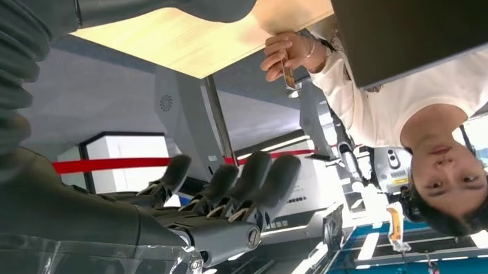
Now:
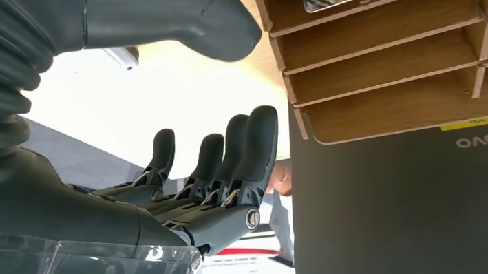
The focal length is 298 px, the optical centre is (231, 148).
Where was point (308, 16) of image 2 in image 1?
out of view
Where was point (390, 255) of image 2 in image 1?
[450, 25]
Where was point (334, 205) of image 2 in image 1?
[381, 5]
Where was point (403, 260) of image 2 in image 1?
[465, 25]
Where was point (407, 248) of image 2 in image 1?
[468, 13]
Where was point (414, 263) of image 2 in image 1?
[477, 23]
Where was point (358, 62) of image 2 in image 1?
out of view
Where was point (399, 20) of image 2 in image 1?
out of view
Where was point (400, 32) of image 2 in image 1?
out of view
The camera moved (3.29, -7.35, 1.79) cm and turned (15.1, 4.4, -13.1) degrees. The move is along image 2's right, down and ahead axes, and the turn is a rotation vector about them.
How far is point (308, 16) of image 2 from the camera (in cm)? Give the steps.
In image 1: out of view, so can't triangulate
Depth by eye: about 15.3 cm
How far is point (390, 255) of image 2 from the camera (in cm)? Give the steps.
In image 1: (450, 25)
Lens distortion: small
Corrected for the turn = (450, 25) rotated by (-15.1, -4.4, 13.1) degrees = (419, 157)
Shift in y = 157 - 255 = -98 px
Pixels from centre = 157 - 148 = 9 px
Depth = (focal length * move down - pixels from centre * move ahead) / shift = (298 * (-7.35) - 9 * 1.79) / (-98) = (-2190.3 - 16.11) / (-98) = -2206.41 / (-98) = 22.5 cm
